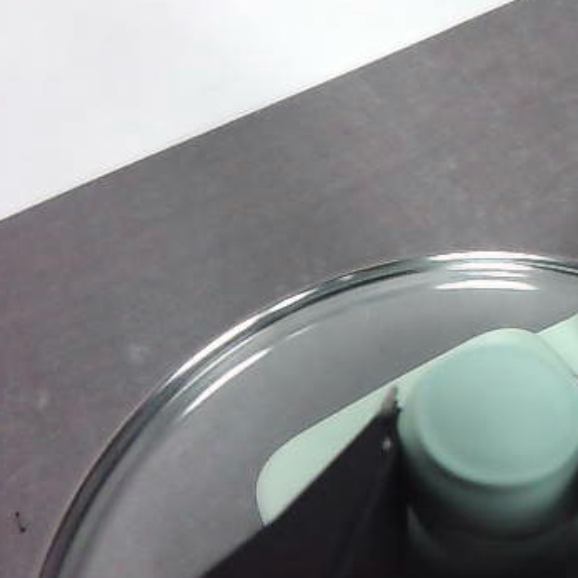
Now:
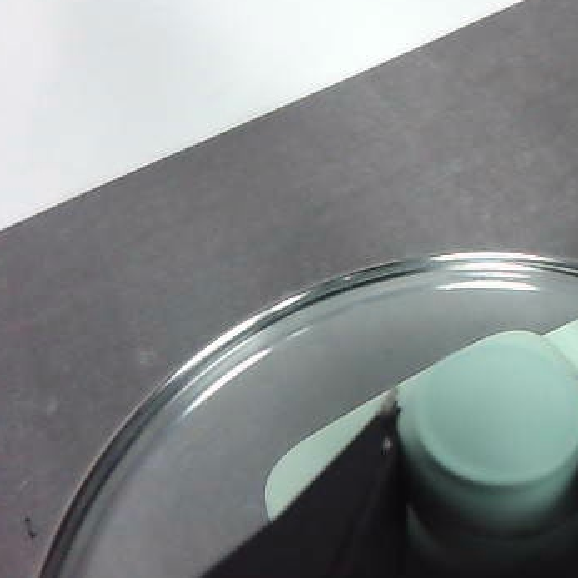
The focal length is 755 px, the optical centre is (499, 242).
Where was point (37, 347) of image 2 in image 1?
[28, 341]
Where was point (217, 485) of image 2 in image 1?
[205, 480]
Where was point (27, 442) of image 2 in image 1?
[18, 436]
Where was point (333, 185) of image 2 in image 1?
[328, 181]
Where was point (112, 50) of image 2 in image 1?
[106, 44]
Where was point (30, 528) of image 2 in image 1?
[20, 523]
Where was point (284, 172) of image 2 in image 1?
[278, 168]
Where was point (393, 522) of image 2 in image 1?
on the gripper
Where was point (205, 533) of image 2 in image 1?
[193, 528]
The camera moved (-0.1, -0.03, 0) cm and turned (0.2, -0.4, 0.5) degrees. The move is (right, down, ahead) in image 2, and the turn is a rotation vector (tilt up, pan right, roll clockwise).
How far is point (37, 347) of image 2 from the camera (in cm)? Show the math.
In image 1: (28, 341)
Lens distortion: small
With the camera's turn undone = (28, 341) rotated by (-0.2, 0.4, -0.5) degrees = (36, 347)
Parallax in x = 36 - 37 = -1 px, too small to triangulate
Depth by eye ≈ 53.6 cm
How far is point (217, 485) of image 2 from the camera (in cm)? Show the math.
In image 1: (205, 480)
Lens distortion: small
With the camera's turn undone = (205, 480) rotated by (-0.2, 0.4, -0.5) degrees = (213, 485)
Parallax in x = 213 - 217 = -4 px, too small to triangulate
Depth by eye ≈ 16.1 cm
